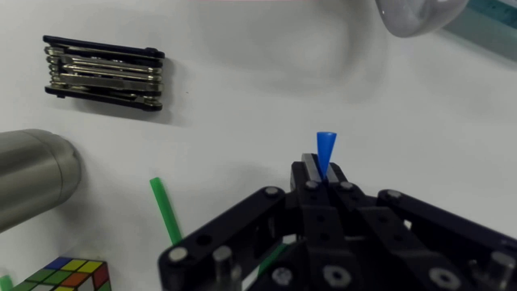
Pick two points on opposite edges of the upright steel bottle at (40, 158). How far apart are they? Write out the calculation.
Actual span: about 6.7 cm
Endpoints: (40, 129), (40, 213)
Apparent span = 213 - 129 = 84 px
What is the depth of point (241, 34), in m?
0.201
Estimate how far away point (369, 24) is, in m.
0.186
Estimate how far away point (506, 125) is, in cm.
18.5
